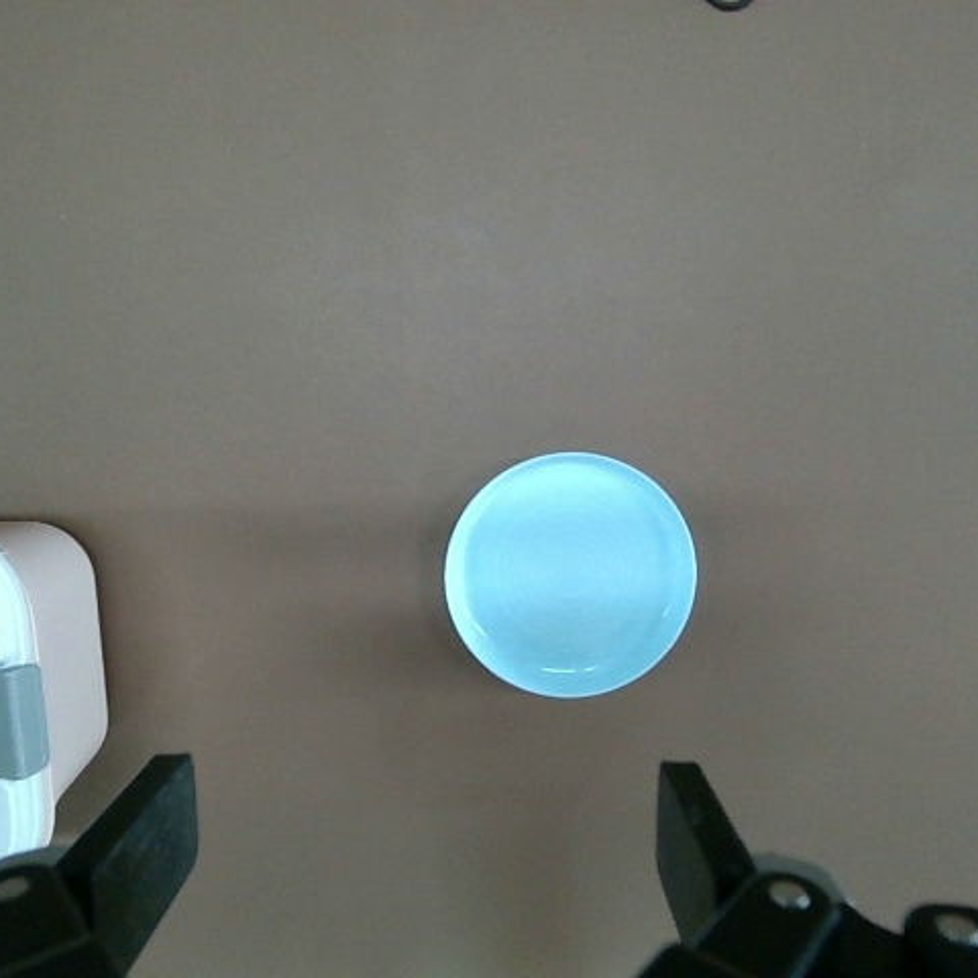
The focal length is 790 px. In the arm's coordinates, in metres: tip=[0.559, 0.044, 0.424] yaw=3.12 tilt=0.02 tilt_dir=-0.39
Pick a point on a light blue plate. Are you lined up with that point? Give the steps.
Light blue plate: at (569, 561)
Going straight down, the gripper lands at: (474, 512)
Gap right in the picture ≈ 0.070 m
Gap up in the picture ≈ -0.039 m
Picture right, in the arm's axes = (cos(yaw), sin(yaw)) = (cos(3.12), sin(3.12)) = (-1.000, 0.022)
Picture up, in the arm's axes = (-sin(yaw), cos(yaw)) = (-0.022, -1.000)
Move = gap right * picture right + gap up * picture up = 0.070 * (-1.000, 0.022) + (-0.039) * (-0.022, -1.000) = (-0.069, 0.041) m
Target = tip + move = (0.559, 0.044) + (-0.069, 0.041) = (0.490, 0.085) m
Distance to move = sqrt((-0.069)^2 + 0.041^2) = 0.080 m
Lined up (within 0.02 m)? 0.080 >= 0.02, so no
